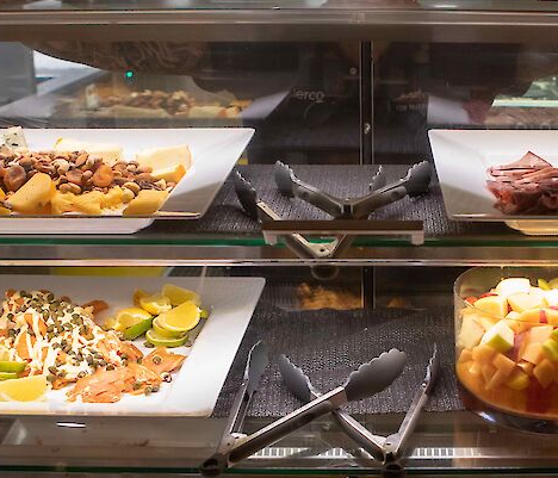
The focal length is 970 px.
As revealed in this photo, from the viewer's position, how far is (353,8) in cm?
135

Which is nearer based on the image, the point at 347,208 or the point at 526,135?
the point at 347,208

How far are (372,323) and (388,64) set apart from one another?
0.41 m

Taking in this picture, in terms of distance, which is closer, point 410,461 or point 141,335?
point 410,461

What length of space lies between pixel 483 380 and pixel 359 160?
0.40 meters

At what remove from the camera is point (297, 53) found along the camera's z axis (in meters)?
1.44

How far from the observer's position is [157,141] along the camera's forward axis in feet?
5.06

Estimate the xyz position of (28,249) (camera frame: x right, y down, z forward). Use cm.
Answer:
(-31, 1, 124)

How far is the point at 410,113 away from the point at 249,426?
536 mm

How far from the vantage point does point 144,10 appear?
1371mm

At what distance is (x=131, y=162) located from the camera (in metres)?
1.42

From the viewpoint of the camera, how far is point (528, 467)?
124 cm

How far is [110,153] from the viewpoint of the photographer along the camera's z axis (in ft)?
4.91

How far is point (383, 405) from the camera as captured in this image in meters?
1.35

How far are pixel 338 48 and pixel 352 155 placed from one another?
0.54 ft

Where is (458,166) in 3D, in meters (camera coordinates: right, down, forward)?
(0.26, -0.10, 1.37)

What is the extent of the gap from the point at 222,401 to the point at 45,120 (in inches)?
22.3

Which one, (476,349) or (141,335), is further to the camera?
(141,335)

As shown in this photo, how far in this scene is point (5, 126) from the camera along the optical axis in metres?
1.62

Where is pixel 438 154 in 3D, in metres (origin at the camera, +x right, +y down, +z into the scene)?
(0.23, -0.12, 1.41)

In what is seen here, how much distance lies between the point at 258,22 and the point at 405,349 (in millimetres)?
536
